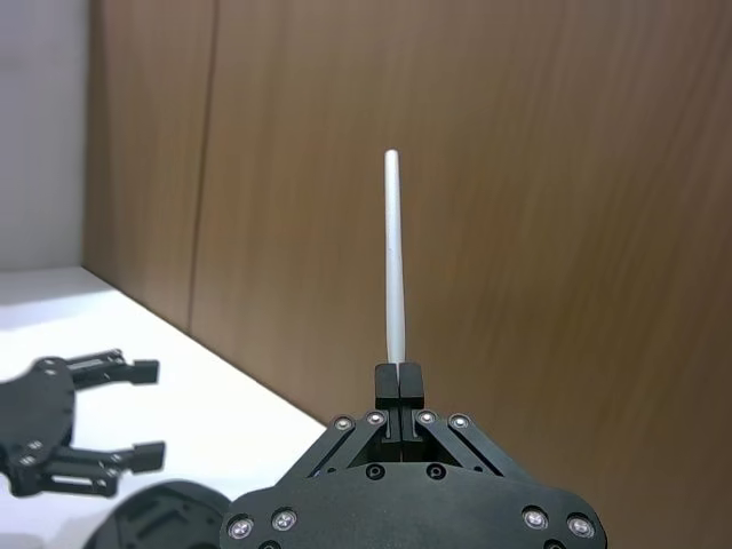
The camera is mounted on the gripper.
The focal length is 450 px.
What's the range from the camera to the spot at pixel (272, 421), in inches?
about 20.3 in
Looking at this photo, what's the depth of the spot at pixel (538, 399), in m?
about 0.373 m
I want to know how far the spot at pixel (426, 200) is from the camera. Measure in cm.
about 41.7 cm
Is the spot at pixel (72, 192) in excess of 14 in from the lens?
yes
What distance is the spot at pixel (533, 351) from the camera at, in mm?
about 372 mm
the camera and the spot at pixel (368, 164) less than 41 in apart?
yes
